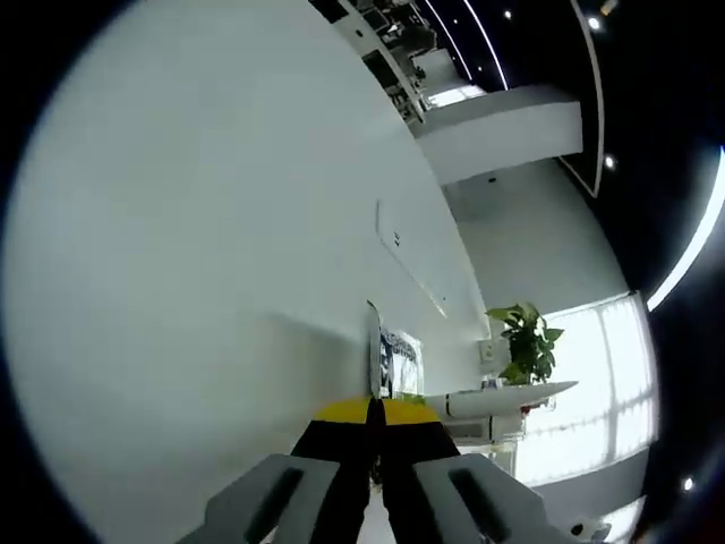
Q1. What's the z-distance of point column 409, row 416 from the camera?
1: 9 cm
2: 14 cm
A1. 1

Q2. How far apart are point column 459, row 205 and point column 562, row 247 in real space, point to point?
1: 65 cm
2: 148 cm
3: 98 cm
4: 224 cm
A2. 2

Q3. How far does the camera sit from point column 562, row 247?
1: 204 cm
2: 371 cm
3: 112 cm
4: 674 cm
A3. 1

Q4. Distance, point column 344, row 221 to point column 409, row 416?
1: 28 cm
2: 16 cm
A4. 2

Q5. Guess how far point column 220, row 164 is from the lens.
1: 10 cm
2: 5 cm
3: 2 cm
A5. 1

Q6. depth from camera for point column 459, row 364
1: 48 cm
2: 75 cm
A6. 1

